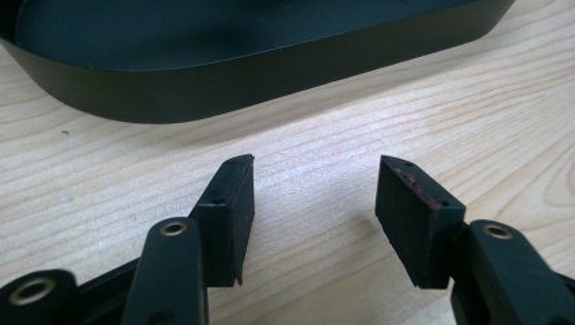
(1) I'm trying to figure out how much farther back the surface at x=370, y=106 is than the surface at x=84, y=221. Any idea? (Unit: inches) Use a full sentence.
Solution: From the camera, the surface at x=370, y=106 is more distant than the surface at x=84, y=221 by 1.5 in.
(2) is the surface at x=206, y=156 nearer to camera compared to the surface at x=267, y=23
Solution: yes
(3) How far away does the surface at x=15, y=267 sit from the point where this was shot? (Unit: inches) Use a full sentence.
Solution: From the lens, the surface at x=15, y=267 is about 3.7 in away.
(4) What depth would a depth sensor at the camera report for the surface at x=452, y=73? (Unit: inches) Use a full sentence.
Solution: The estimated depth of the surface at x=452, y=73 from the camera is 6.2 in.
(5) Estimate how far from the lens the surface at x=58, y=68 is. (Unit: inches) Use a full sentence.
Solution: The camera sees the surface at x=58, y=68 at a depth of 3.9 in.
